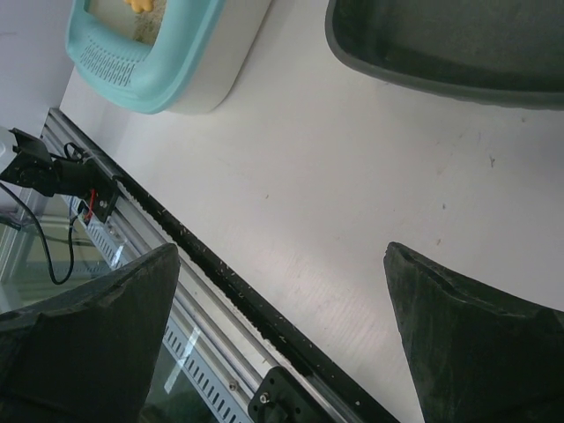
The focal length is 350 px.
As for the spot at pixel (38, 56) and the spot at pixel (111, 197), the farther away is the spot at pixel (38, 56).
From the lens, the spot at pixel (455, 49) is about 12 inches away.
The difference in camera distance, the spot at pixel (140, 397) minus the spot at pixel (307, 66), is -12 inches.
